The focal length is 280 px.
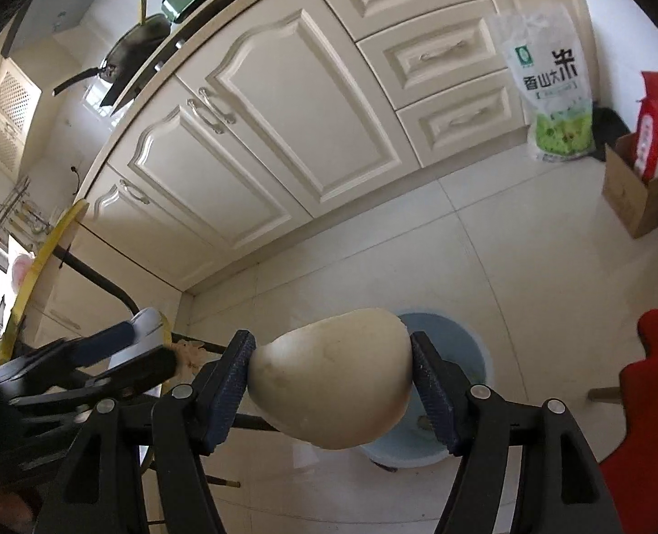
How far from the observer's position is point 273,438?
69.2cm

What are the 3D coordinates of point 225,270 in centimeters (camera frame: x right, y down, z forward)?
(-45.6, 1.6, 118.0)

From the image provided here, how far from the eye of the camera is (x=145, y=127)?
606 millimetres

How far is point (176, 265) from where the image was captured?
1.111 m

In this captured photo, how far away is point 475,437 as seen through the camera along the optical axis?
53 mm

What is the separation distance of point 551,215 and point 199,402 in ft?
2.793

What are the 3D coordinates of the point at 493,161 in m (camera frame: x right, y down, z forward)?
(0.558, -0.358, 0.784)

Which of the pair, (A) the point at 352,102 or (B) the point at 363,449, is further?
(A) the point at 352,102

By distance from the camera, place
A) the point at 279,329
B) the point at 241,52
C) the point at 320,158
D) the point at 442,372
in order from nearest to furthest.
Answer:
the point at 442,372 < the point at 241,52 < the point at 320,158 < the point at 279,329

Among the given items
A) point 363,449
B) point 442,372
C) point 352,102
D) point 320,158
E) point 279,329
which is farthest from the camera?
point 279,329

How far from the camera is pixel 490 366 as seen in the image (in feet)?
1.031

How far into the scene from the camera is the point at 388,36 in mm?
485

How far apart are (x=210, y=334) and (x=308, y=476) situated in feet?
2.408

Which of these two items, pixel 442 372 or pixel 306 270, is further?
pixel 306 270

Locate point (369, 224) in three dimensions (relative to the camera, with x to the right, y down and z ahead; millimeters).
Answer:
(137, -145, 940)

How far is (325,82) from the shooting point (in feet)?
1.931

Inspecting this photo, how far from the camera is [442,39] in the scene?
48.0 centimetres

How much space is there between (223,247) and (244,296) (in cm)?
21.8

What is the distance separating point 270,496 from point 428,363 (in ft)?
2.675

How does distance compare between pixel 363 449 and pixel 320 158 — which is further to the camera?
pixel 320 158

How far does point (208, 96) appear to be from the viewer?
57.7cm

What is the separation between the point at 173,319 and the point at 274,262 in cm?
59.2

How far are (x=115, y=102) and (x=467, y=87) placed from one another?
1086 mm
